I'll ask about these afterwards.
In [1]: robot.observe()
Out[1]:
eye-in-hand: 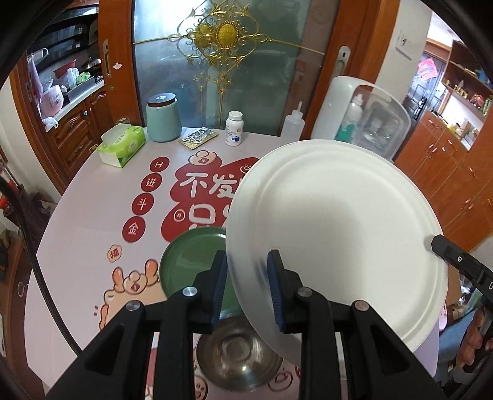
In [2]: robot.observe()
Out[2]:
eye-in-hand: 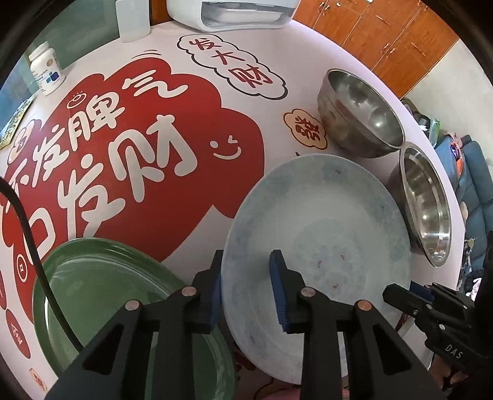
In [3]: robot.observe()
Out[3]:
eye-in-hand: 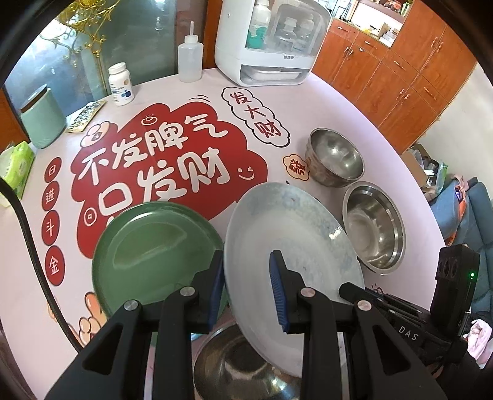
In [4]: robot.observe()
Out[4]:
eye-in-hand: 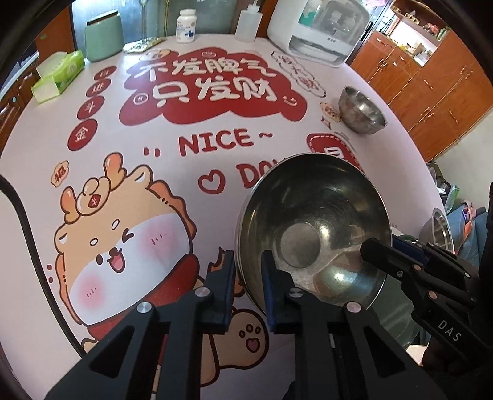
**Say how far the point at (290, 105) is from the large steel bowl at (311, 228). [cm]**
23.5

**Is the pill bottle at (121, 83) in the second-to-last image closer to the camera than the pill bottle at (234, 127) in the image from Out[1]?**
yes

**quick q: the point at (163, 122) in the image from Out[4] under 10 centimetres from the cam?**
no

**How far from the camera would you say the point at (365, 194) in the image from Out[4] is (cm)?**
13.0

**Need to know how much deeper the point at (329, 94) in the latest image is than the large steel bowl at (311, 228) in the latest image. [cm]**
19.1

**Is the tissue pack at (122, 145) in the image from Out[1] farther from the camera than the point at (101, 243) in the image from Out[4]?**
yes

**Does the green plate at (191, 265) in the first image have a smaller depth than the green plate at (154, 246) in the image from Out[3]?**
no

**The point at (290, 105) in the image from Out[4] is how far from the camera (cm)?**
28.7

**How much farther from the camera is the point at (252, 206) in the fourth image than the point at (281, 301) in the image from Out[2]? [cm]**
4.6

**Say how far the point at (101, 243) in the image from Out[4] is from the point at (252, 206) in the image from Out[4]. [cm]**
15.6

